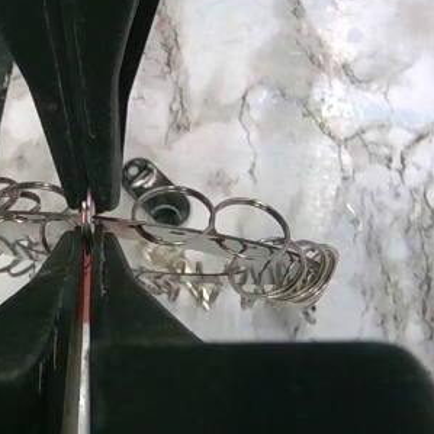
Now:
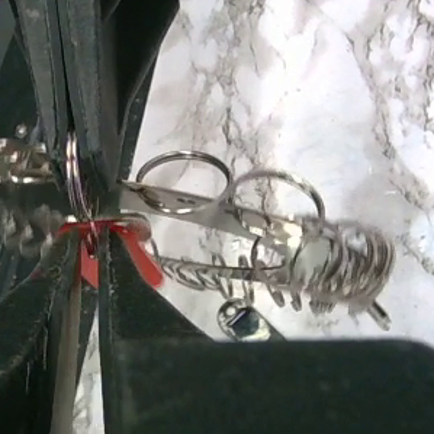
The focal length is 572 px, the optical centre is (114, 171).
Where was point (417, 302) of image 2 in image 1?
[312, 162]
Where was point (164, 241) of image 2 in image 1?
hidden
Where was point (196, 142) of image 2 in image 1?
out of view
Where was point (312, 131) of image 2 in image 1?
out of view
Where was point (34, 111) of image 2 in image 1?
out of view
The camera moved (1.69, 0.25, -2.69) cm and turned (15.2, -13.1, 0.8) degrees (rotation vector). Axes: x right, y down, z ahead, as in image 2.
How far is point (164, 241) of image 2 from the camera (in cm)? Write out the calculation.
Same point in image 1: hidden, so can't triangulate
Depth by eye ≈ 37.8 cm
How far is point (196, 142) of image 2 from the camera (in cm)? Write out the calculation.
Same point in image 1: out of view, so can't triangulate
Depth by eye ≈ 40.2 cm
